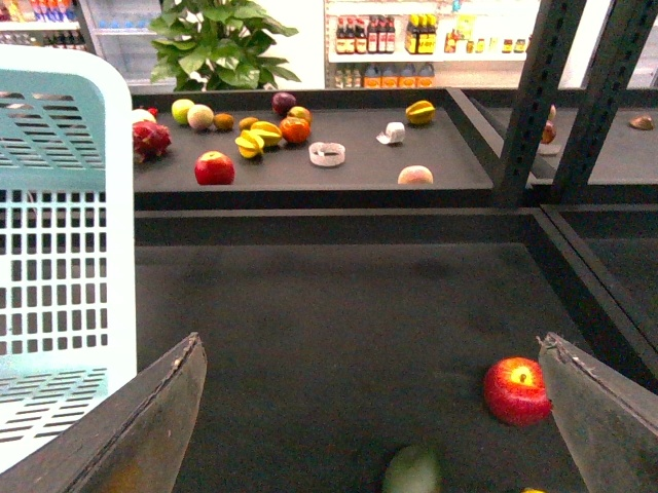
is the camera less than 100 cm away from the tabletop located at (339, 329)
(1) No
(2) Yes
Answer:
(2)
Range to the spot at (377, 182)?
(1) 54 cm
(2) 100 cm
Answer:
(2)
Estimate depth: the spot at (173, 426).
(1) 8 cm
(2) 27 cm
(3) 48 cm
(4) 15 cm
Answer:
(1)
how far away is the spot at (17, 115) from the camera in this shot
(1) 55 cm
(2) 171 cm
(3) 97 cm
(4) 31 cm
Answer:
(4)
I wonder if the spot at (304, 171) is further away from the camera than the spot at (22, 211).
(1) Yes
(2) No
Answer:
(1)
